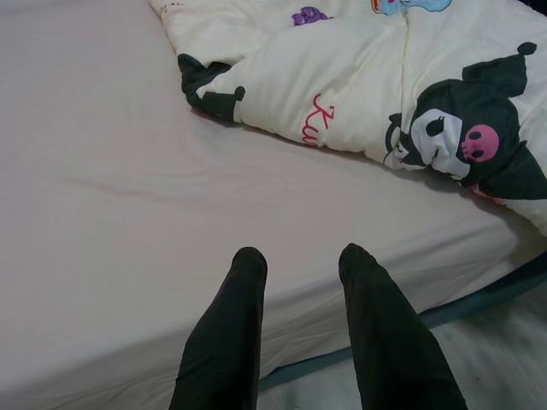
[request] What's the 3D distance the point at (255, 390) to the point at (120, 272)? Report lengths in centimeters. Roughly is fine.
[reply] Best guess: 35 cm.
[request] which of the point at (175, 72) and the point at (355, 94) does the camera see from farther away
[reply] It would be the point at (175, 72).
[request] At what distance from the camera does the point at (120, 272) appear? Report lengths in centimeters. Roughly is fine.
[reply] It's 38 cm away.
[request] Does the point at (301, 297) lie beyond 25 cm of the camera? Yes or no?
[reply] Yes
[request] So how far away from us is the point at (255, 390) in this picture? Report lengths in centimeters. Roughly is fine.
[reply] I'd estimate 7 cm.
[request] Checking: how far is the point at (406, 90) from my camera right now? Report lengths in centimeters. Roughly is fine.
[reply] About 40 cm.
